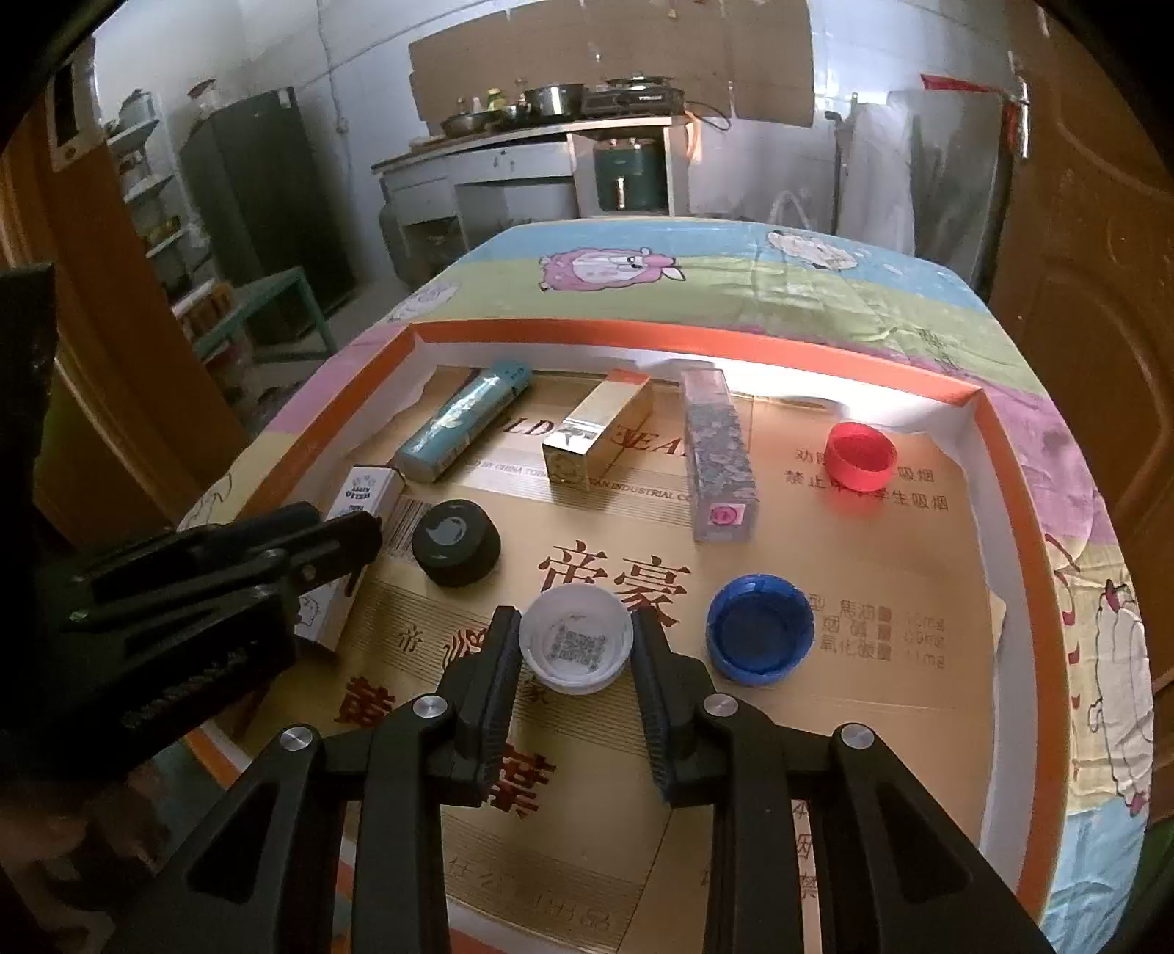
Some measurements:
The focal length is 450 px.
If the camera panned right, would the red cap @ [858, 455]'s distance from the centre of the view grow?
No.
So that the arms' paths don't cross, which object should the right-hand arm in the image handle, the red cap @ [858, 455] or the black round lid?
The red cap.
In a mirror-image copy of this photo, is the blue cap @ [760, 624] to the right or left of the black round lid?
Left.
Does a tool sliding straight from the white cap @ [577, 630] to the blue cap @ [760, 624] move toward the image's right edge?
Yes.
